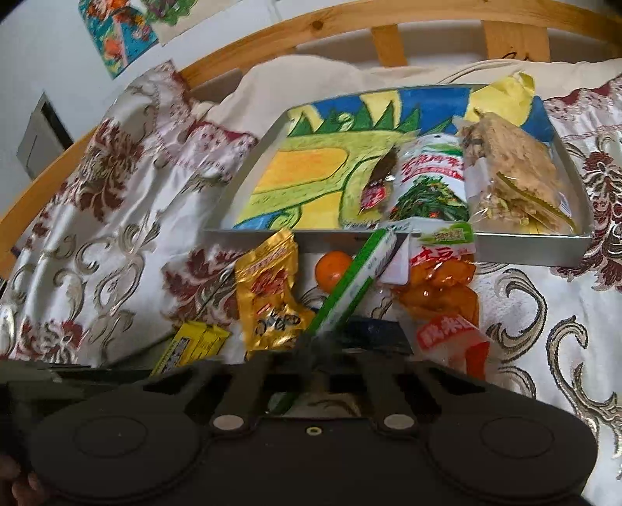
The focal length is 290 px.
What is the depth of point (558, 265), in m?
0.15
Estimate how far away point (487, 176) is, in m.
0.18
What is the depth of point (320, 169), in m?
0.33
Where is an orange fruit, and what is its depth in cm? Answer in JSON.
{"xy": [331, 267], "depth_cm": 21.9}
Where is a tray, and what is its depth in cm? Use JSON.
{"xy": [502, 248], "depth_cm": 16.5}
